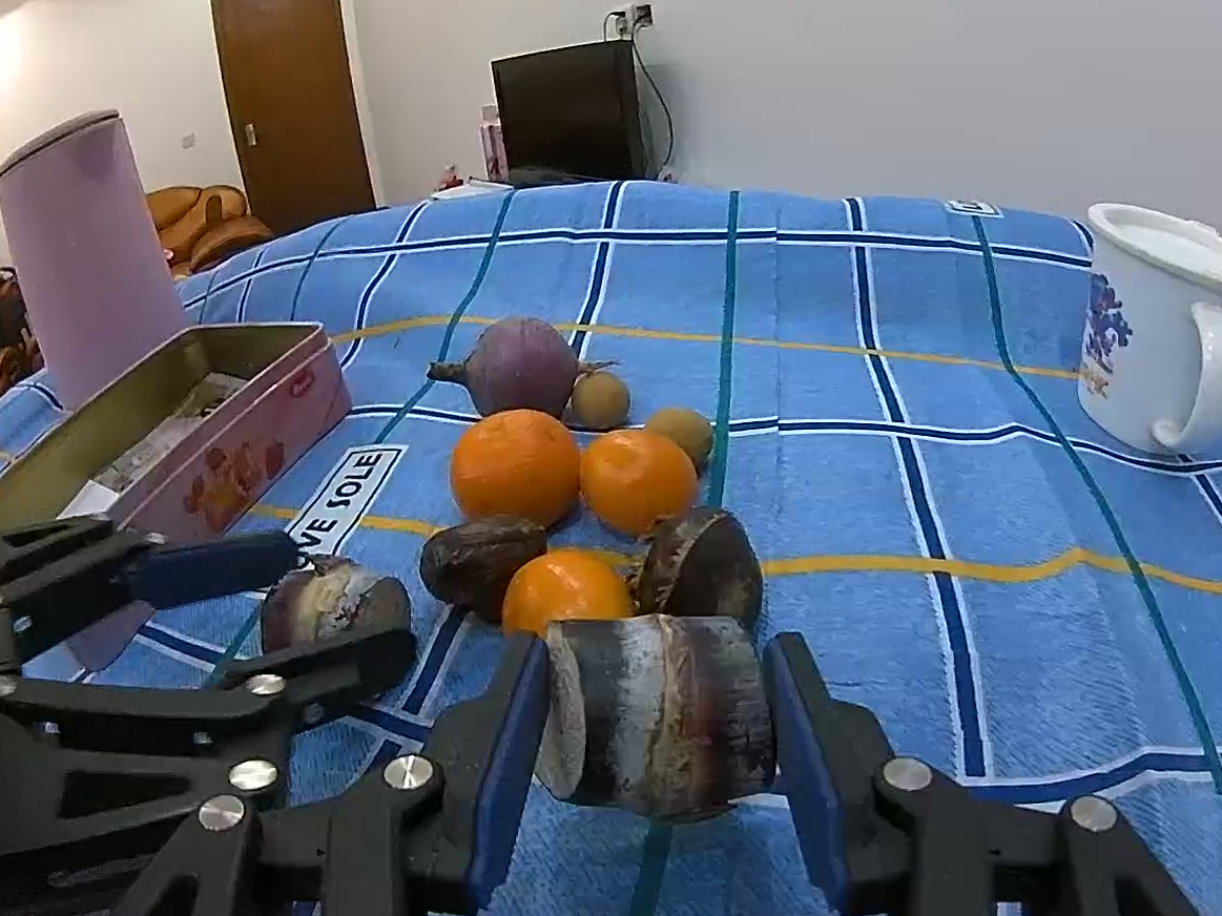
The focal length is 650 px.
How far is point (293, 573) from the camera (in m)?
0.171
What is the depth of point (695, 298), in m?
0.350
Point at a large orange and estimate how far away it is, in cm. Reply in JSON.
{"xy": [518, 458], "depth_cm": 21.3}
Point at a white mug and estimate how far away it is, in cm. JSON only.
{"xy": [1172, 292], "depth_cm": 18.9}
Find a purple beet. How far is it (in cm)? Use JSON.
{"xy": [524, 363], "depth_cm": 25.7}
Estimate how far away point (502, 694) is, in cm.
9.7
